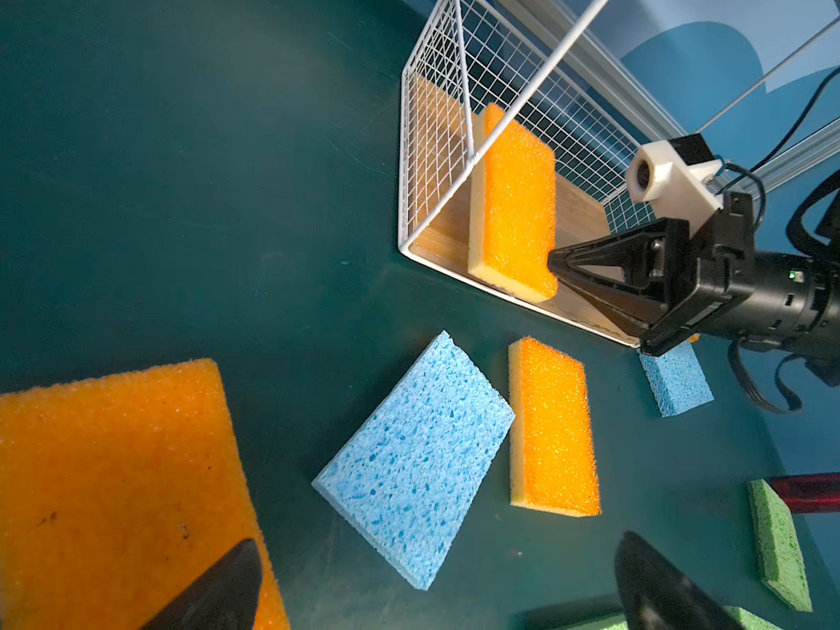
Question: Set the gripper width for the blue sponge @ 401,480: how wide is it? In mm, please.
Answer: 75 millimeters

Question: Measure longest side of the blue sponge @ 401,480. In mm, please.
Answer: 118 millimeters

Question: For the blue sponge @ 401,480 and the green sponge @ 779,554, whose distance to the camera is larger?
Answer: The green sponge

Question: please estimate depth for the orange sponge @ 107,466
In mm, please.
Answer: 122 millimeters

